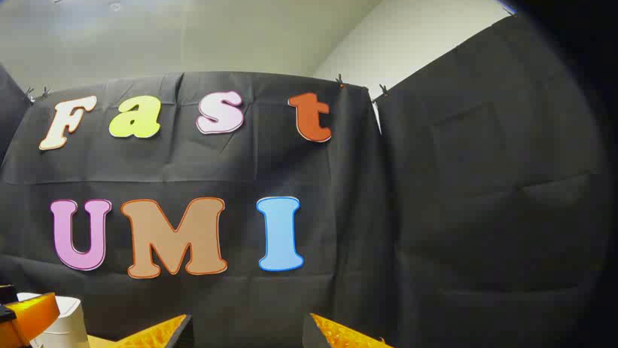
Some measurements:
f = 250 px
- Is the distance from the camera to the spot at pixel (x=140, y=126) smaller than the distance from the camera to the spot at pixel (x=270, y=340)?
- nope
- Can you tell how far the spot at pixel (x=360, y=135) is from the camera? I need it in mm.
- roughly 1132 mm
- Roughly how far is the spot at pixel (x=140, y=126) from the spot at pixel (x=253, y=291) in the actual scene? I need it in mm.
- roughly 884 mm
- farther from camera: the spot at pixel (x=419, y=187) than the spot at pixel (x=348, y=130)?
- nope
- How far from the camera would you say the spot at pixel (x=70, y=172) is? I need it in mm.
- roughly 676 mm
